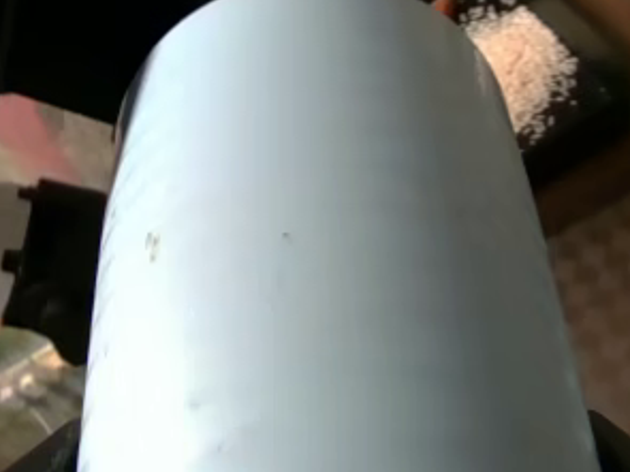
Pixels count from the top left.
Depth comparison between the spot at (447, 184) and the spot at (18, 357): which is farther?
the spot at (18, 357)
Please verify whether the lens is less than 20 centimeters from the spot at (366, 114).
yep
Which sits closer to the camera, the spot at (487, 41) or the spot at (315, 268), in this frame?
the spot at (315, 268)
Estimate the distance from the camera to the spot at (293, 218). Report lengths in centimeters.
7.7 centimeters
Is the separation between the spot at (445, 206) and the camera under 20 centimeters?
yep
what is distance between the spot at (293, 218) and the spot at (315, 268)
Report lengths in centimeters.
0.7 centimeters
